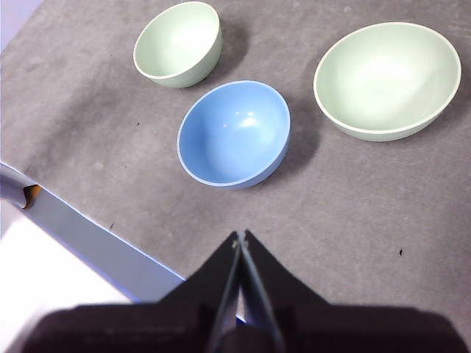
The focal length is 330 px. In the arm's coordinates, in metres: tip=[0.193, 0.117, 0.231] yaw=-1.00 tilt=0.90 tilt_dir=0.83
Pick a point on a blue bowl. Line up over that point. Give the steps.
Blue bowl: at (234, 132)
Spot straight below the gripper: (309, 307)
Error right in the image: about -0.077 m
Error up in the image: about 0.215 m
Image right, in the arm's axes = (cos(yaw), sin(yaw)) = (cos(-1.00), sin(-1.00)) = (0.540, -0.841)
Image up, in the arm's axes = (-sin(yaw), cos(yaw)) = (0.841, 0.540)
Move = error right * image right + error up * image up = -0.077 * (0.540, -0.841) + 0.215 * (0.841, 0.540) = (0.139, 0.181) m
Goal = tip + move = (0.193, 0.117) + (0.139, 0.181) = (0.332, 0.298) m
Length of the move = sqrt(0.139^2 + 0.181^2) = 0.228 m
Lined up already (within 0.02 m)? 0.228 >= 0.02, so no
